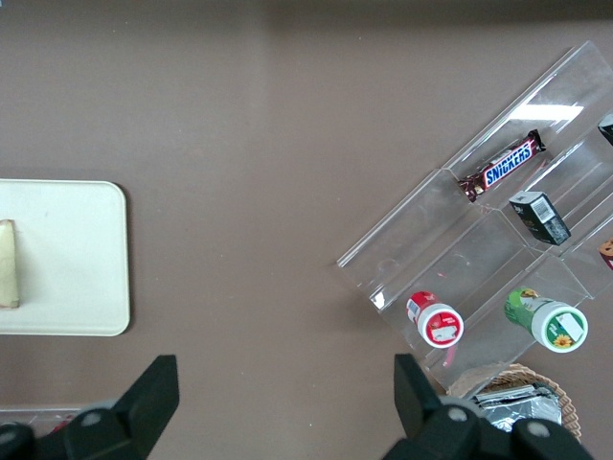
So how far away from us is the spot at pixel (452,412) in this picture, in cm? 10.1 cm
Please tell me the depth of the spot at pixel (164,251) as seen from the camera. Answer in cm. 62.3 cm
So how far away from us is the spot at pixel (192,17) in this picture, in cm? 58.0 cm
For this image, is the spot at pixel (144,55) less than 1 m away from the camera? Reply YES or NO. YES
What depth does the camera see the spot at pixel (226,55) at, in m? 0.587 m
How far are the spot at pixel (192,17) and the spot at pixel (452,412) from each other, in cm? 64.1 cm
